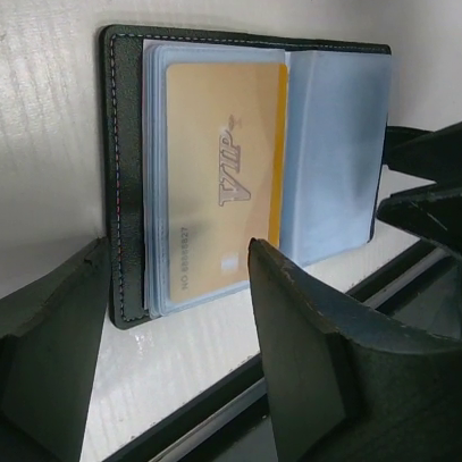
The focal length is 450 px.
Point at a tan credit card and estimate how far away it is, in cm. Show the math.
Location: (226, 109)
Edges: (227, 64), (227, 286)
Apparent span = 286 - 64 = 222 px
Actual span ≈ 8.3 cm
Distance from the camera = focal length × actual span / apparent span = 450 × 8.3 / 222 = 16.8 cm
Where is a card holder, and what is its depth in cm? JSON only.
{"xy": [119, 41], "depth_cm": 13.2}
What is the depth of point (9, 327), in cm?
7.6
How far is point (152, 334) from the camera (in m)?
0.169
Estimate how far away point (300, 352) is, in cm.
8.3
